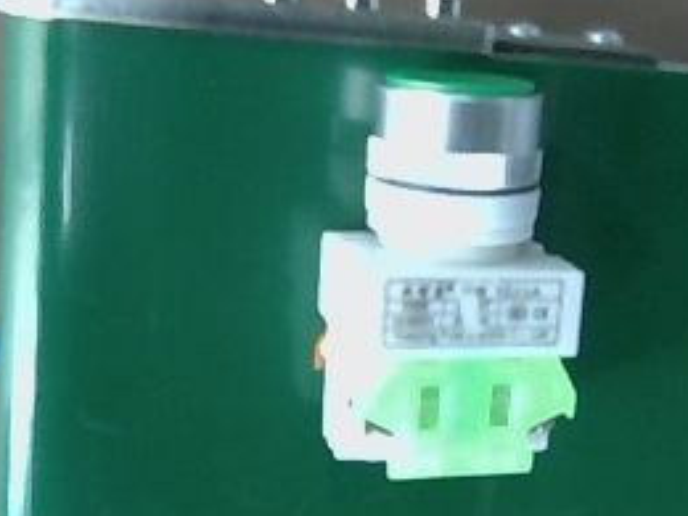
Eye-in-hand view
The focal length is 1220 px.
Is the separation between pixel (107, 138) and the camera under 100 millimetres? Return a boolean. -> false
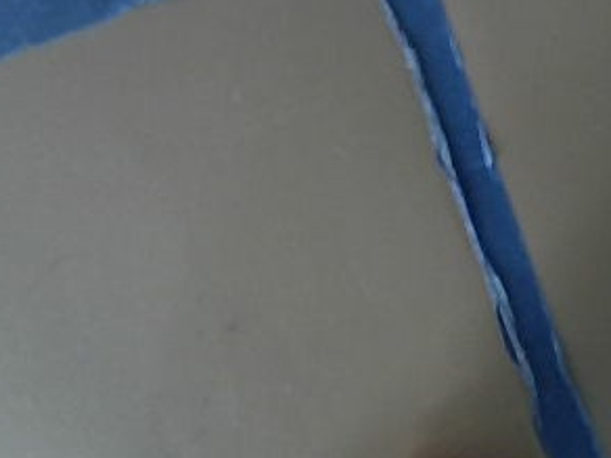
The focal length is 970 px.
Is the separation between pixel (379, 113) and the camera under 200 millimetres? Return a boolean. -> true
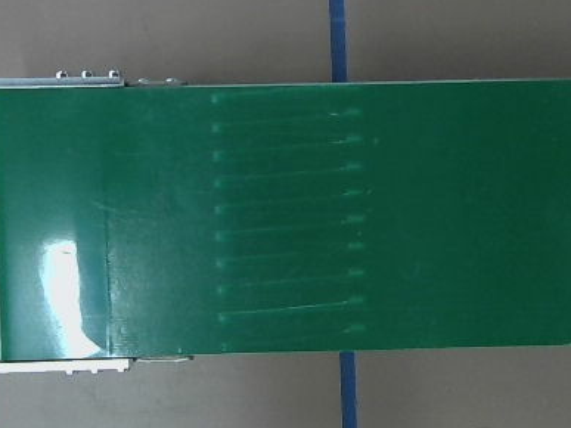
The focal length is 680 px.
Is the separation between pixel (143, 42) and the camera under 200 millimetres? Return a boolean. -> false
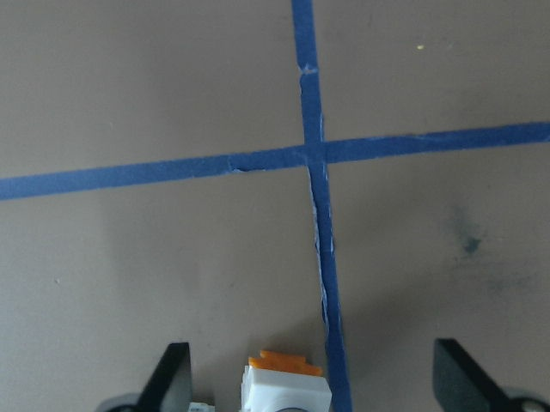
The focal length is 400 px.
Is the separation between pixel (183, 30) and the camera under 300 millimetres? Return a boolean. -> true
